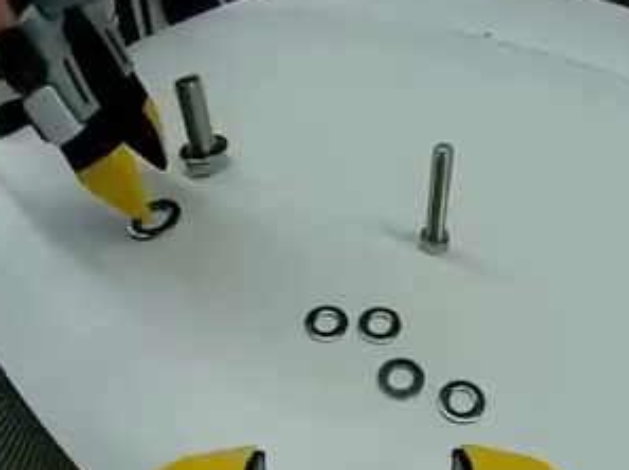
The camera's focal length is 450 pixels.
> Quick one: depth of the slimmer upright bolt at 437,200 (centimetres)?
21.2 centimeters
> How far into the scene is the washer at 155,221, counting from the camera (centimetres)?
27.5 centimeters
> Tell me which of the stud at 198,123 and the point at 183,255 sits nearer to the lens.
the point at 183,255
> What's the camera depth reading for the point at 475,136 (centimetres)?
31.7 centimeters
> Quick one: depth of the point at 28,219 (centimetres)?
30.0 centimeters
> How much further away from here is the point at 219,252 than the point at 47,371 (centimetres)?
5.3 centimeters
